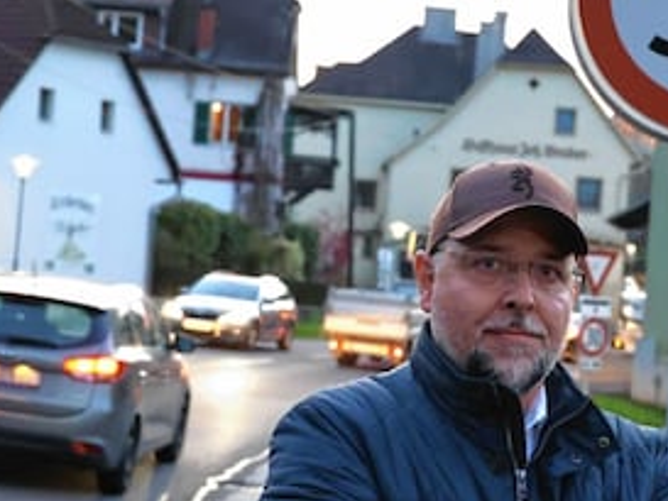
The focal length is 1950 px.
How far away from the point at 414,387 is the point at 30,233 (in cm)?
4984

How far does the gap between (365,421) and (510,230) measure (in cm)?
41

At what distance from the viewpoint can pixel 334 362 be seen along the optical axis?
39092 millimetres

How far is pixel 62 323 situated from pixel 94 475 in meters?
1.94

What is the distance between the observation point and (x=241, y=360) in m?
37.0

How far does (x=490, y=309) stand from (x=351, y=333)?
1412 inches

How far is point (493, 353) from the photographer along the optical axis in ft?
10.6

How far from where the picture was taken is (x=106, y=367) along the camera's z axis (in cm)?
1537

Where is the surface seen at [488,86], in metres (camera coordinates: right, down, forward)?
(6.31, -6.71, 79.73)

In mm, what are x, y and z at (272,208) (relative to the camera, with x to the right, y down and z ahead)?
(-2321, -1579, 74283)

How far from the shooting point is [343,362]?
129 ft

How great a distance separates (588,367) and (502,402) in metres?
19.7

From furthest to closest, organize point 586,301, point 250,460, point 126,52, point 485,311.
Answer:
point 126,52, point 586,301, point 250,460, point 485,311

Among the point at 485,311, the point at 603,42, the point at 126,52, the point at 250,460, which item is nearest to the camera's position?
the point at 485,311

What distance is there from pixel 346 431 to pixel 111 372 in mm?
12346

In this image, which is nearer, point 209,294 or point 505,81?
point 209,294

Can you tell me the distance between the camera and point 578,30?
439 cm

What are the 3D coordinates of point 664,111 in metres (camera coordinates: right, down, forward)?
(0.76, -0.32, 4.45)

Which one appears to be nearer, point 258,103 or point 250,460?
point 250,460

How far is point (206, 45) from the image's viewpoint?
75.4 m

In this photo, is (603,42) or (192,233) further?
(192,233)

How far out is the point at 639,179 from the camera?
193ft

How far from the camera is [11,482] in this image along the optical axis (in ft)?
51.0
